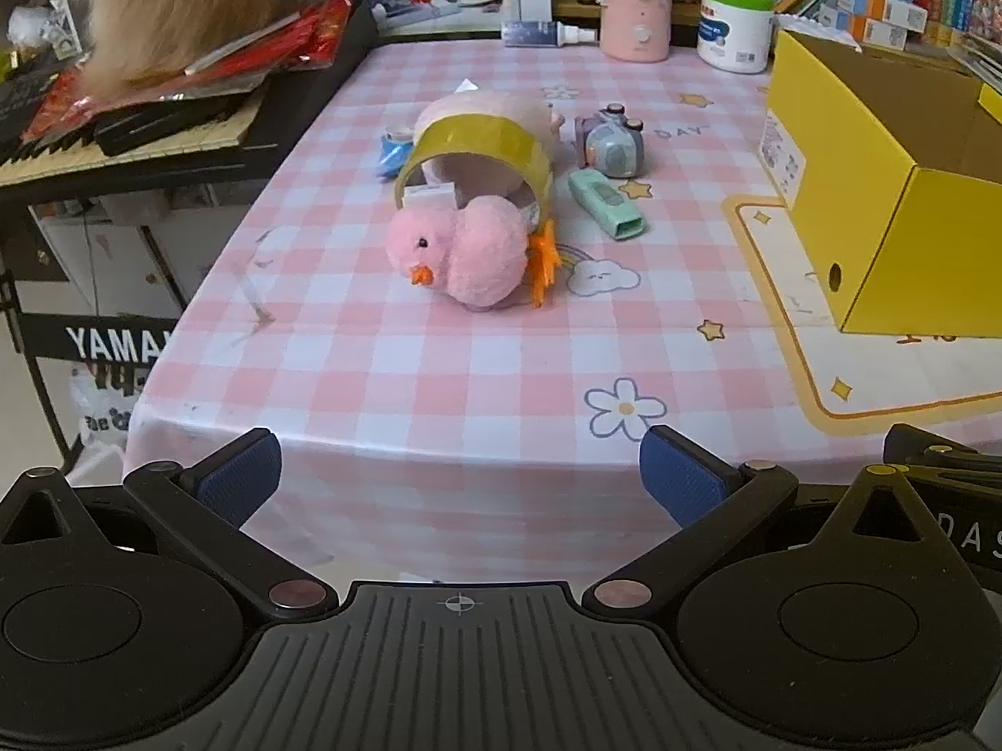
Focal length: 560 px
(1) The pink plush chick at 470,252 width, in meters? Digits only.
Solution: 0.050
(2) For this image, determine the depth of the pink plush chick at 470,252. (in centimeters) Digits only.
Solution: 28.1
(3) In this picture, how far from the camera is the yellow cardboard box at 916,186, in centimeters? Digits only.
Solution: 20.4
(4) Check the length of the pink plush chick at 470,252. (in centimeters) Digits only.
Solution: 7.1
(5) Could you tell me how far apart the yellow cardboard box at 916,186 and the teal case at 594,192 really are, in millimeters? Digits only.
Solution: 212
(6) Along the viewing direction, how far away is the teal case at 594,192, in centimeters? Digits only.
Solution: 36.6
